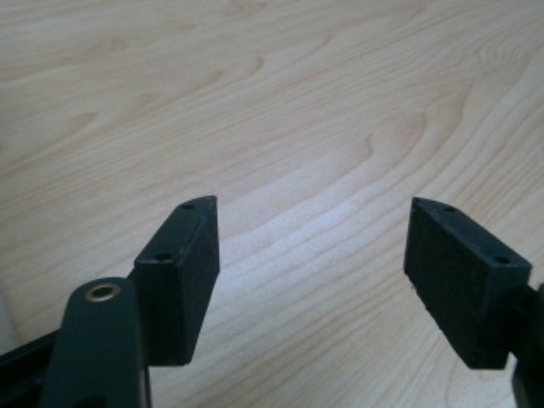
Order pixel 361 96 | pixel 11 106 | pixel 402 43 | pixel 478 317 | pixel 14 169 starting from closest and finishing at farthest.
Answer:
pixel 478 317, pixel 14 169, pixel 11 106, pixel 361 96, pixel 402 43

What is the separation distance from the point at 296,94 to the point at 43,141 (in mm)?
151

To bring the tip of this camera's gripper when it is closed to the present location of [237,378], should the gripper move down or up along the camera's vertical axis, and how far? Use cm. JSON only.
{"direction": "down", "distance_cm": 6.0}

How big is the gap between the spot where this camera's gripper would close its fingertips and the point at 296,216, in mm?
75

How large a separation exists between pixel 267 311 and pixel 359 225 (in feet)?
0.22

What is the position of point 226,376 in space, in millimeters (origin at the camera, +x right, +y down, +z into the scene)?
(-17, 67, 143)

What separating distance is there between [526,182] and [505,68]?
12.1 cm

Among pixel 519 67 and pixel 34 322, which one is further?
pixel 519 67

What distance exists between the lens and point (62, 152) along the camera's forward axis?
196 millimetres

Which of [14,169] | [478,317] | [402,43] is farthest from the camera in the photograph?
[402,43]

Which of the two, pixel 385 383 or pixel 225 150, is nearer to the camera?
pixel 385 383

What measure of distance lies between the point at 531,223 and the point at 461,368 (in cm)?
9.9

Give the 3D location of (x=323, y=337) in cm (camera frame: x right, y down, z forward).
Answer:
(2.2, 5.6, 15.6)

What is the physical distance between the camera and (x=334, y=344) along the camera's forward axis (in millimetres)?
154

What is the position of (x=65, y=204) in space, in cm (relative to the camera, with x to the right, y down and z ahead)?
(-9.9, 0.0, 17.8)

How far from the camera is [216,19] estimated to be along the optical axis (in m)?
0.28

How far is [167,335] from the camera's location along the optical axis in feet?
0.24

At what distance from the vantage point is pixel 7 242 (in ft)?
0.54

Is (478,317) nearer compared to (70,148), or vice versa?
(478,317)

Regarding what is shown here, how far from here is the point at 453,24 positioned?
320 mm

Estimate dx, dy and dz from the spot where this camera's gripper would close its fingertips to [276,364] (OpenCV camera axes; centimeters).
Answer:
(-1.0, 5.7, 3.4)

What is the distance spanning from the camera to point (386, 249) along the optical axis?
183mm

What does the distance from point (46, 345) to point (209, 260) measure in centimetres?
3.9

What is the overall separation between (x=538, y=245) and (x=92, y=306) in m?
0.22

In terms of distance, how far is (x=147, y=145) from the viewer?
205 mm

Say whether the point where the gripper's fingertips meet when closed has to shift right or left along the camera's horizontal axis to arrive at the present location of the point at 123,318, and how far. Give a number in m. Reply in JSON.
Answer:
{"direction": "left", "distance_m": 0.036}

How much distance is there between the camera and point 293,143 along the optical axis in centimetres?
21.7
